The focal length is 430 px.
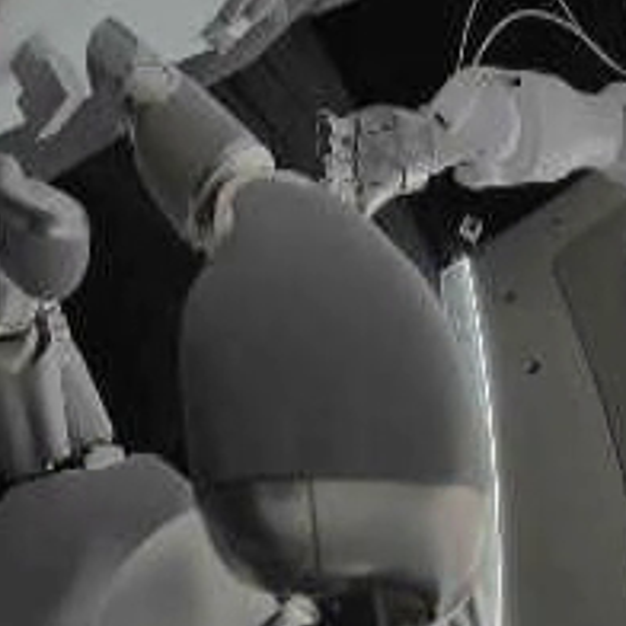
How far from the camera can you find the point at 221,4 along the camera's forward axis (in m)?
0.271

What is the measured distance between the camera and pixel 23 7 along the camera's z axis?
3.68 inches

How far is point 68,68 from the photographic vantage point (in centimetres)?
11.5

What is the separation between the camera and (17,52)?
109 millimetres
